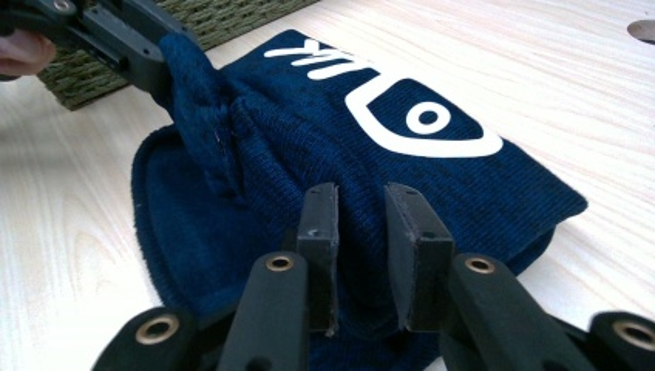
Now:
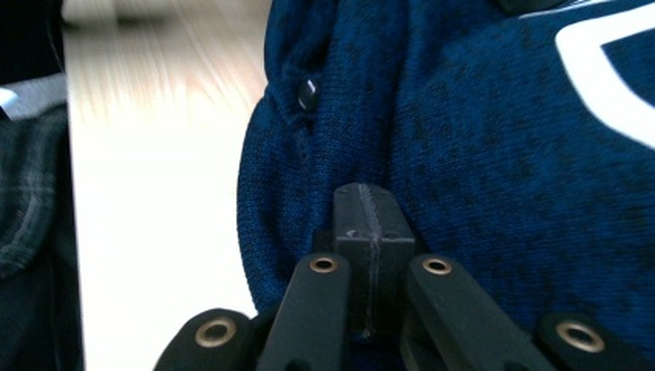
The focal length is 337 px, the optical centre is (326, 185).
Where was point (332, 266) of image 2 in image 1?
on the gripper
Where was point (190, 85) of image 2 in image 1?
[69, 199]
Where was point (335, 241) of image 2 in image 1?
on the gripper
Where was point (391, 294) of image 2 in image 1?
on the gripper
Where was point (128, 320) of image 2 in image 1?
out of view
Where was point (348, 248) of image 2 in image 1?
on the gripper
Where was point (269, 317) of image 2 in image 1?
on the gripper
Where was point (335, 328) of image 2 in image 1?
on the gripper
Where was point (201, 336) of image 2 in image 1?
on the gripper
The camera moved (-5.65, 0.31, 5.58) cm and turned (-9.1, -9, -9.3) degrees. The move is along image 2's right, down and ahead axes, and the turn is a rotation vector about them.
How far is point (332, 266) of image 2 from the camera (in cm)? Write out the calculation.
Same point in image 1: it moves with the camera, so can't triangulate
Depth by eye ≈ 6.9 cm
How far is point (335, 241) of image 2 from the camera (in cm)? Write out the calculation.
Same point in image 1: it moves with the camera, so can't triangulate
Depth by eye ≈ 7.9 cm
